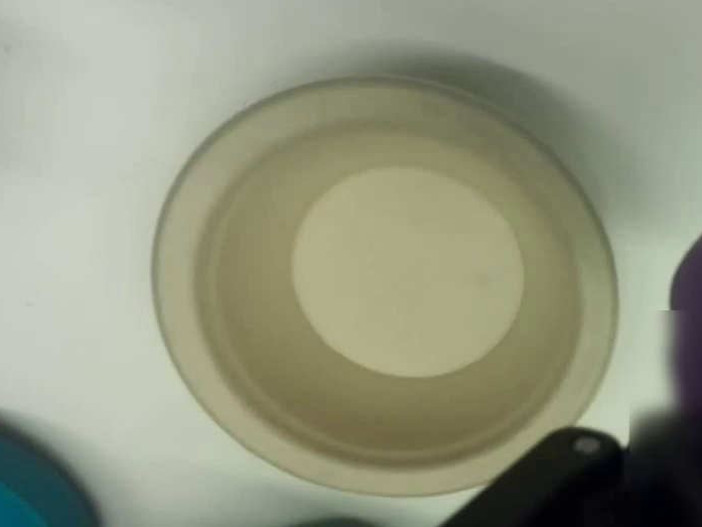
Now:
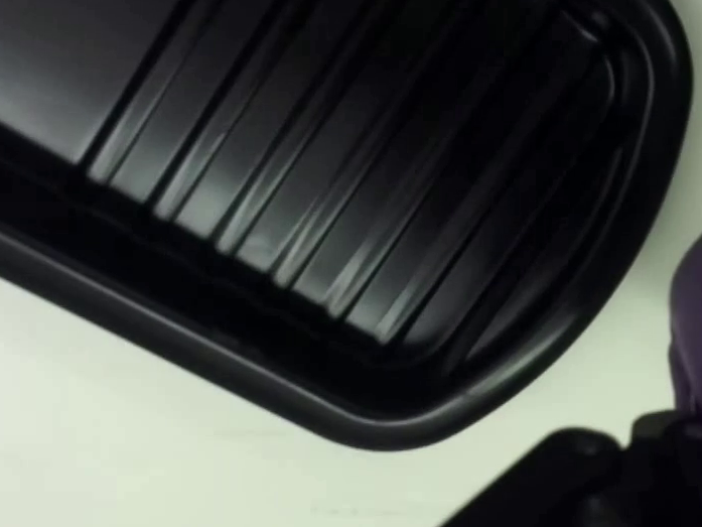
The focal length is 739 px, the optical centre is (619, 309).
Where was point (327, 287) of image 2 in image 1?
out of view
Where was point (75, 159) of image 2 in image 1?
out of view
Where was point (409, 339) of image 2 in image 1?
out of view
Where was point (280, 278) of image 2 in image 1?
out of view
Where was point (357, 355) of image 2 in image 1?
out of view
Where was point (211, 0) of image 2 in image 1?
out of view
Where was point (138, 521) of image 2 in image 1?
out of view
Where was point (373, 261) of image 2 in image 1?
out of view
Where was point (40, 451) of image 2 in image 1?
out of view
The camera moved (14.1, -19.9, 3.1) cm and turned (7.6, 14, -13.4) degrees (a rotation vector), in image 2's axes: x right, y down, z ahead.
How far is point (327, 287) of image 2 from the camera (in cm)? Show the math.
In image 1: out of view, so can't triangulate
Depth: about 21.7 cm
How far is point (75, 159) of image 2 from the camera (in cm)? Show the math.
In image 1: out of view, so can't triangulate
Depth: about 19.3 cm
